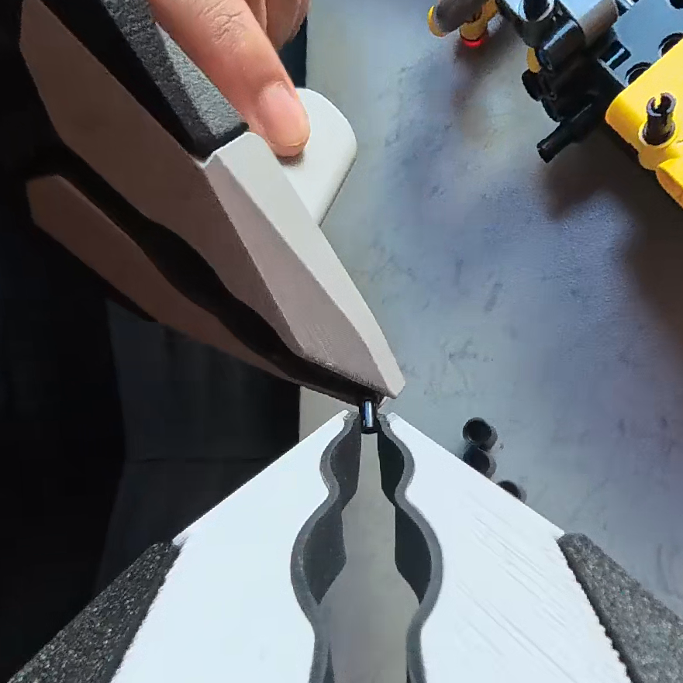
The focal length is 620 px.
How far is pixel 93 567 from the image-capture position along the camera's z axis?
0.272 metres

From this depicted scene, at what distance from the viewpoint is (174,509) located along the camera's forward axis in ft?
0.932

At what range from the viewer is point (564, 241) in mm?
171

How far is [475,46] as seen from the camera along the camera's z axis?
0.657 feet

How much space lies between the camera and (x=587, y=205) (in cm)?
17.2

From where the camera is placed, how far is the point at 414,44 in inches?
8.27

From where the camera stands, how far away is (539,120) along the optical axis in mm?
185

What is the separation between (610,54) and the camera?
155 mm
